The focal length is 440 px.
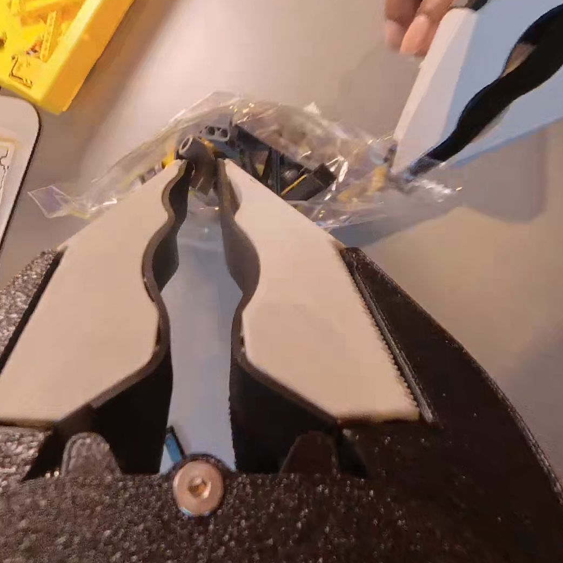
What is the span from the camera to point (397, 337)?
83mm

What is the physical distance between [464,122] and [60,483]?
0.594 feet

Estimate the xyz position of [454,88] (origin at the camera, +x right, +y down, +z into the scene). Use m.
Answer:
(0.061, -0.071, 0.160)

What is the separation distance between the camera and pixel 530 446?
7.2cm

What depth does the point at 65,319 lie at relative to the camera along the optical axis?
7.6 cm

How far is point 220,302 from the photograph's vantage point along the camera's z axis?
319 millimetres

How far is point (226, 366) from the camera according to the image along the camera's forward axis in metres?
0.317

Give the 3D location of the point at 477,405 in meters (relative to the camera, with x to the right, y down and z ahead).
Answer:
(0.028, 0.017, 0.076)

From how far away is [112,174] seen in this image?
0.485 ft

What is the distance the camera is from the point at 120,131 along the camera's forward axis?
333 millimetres

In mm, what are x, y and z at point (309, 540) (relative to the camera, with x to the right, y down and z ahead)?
(2, 27, 54)

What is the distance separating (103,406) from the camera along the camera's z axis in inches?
2.57

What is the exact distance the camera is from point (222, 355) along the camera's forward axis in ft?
1.043
